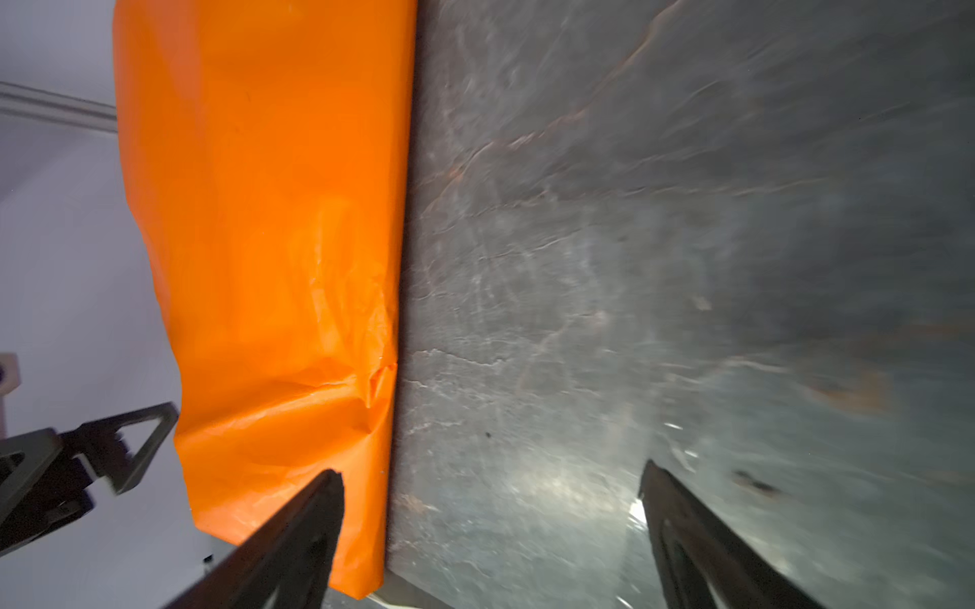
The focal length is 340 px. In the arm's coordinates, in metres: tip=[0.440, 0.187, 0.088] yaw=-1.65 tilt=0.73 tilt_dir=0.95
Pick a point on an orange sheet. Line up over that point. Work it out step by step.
Orange sheet: pixel (262, 92)
Spot straight below the gripper: (591, 394)
Gap right in the picture ≈ -0.176 m
Gap up in the picture ≈ 0.146 m
Picture right, in the arm's axes = (cos(yaw), sin(yaw)) = (cos(-1.65), sin(-1.65)) = (-0.079, -0.997)
Picture up, in the arm's axes = (-sin(yaw), cos(yaw)) = (0.997, -0.079)
Move = gap right · picture right + gap up · picture up = -0.176 · (-0.079, -0.997) + 0.146 · (0.997, -0.079) = (0.159, 0.164) m
Goal = tip + move = (0.440, 0.187) + (0.159, 0.164) = (0.599, 0.351) m
Length of the move = √(0.159² + 0.164²) = 0.228 m
Lined up already (within 0.02 m)? 0.228 ≥ 0.02, so no
